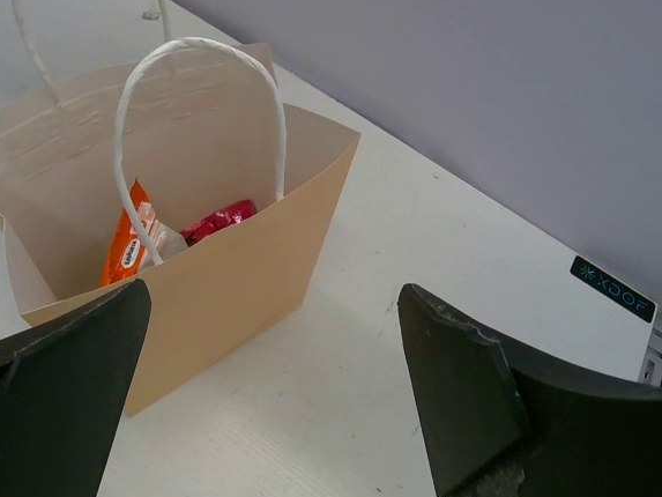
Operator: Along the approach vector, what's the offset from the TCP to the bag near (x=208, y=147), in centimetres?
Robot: 21.2 cm.
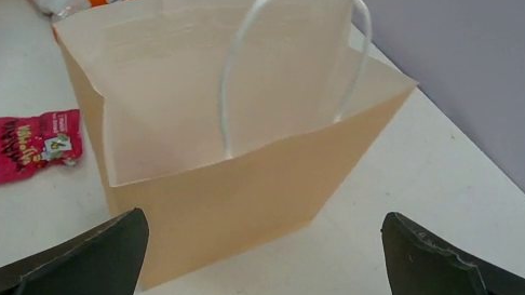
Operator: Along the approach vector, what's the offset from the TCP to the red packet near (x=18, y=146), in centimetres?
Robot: 24.0 cm.
